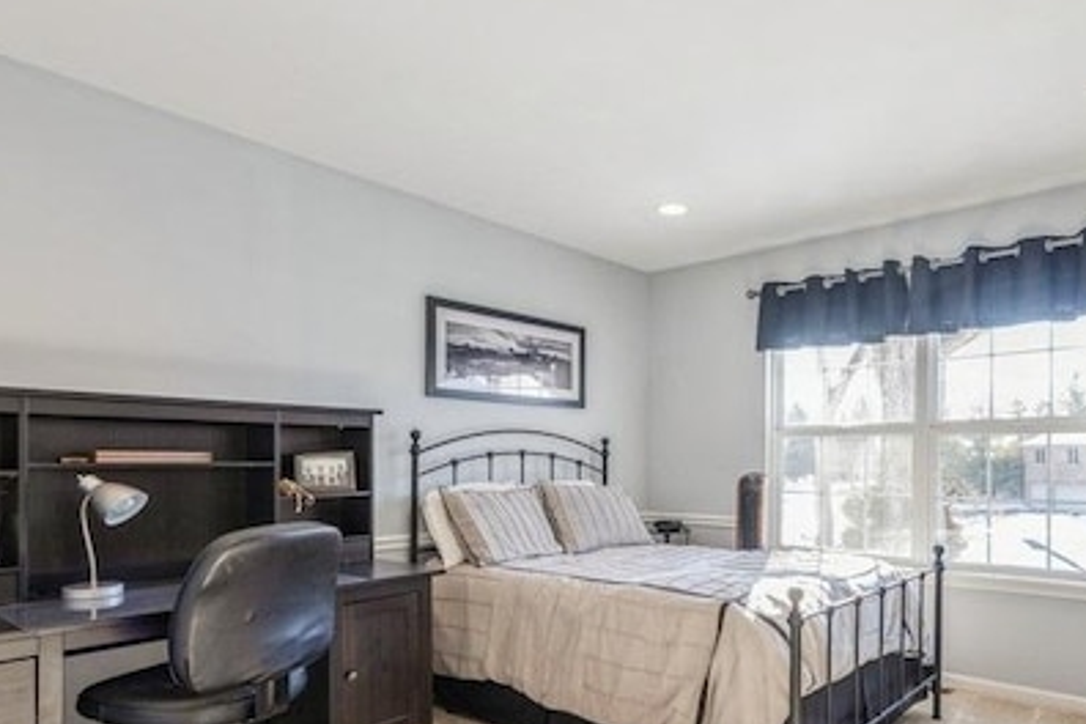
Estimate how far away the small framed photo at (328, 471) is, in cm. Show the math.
Edges: (292, 471), (357, 471)
Real size ≈ 27.2 cm
Apparent size = 357 - 292 = 65 px
Focal length ≈ 750 px
Depth = focal length · real size / apparent size = 750 · 27.2 / 65 = 313.8 cm
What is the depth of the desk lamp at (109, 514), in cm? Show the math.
Edges: (111, 481), (95, 611)
Real size ≈ 39.6 cm
Apparent size = √((111 - 95)² + (611 - 481)²) = 131 px
Depth = focal length · real size / apparent size = 750 · 39.6 / 131 = 226.7 cm
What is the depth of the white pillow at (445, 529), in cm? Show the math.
Edges: (426, 491), (457, 566)
Real size ≈ 37.7 cm
Apparent size = √((457 - 426)² + (566 - 491)²) = 81 px
Depth = focal length · real size / apparent size = 750 · 37.7 / 81 = 349.1 cm
